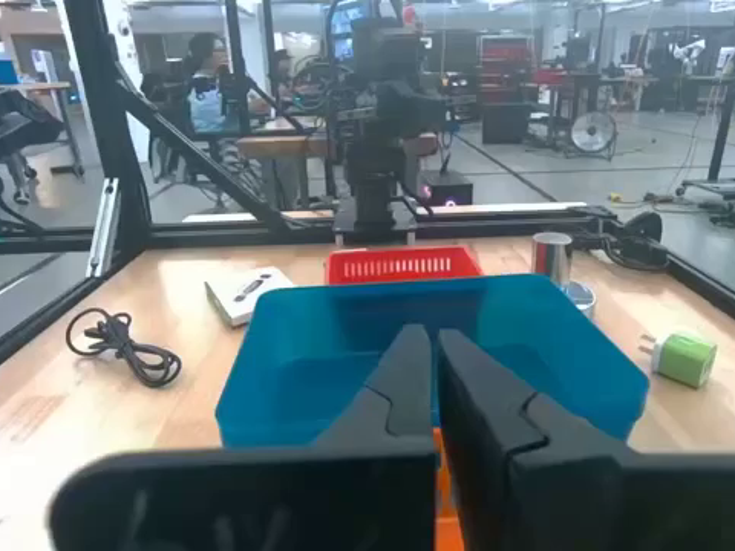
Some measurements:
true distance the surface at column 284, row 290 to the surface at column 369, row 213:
342 millimetres
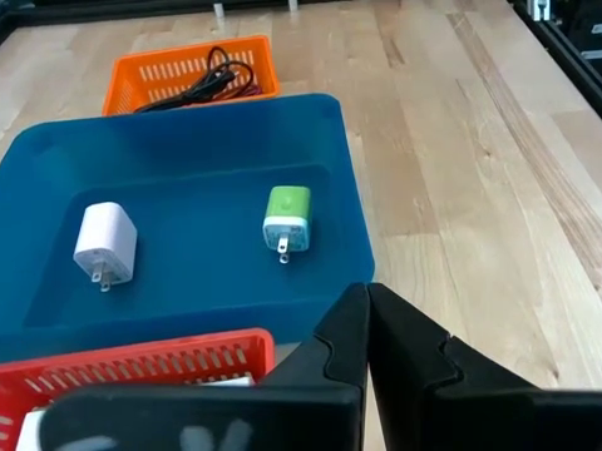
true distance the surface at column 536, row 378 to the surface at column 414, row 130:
243 millimetres
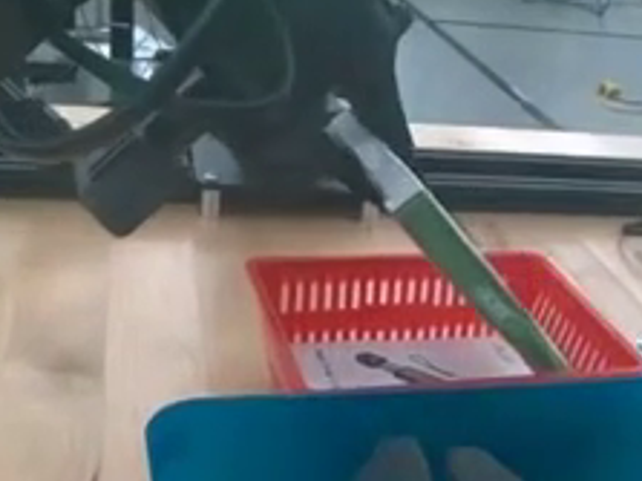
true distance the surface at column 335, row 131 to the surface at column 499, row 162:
378 millimetres
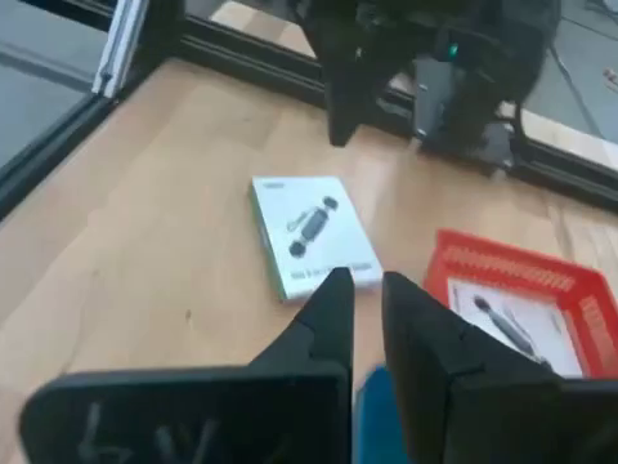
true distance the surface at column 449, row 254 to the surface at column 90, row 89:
356 millimetres
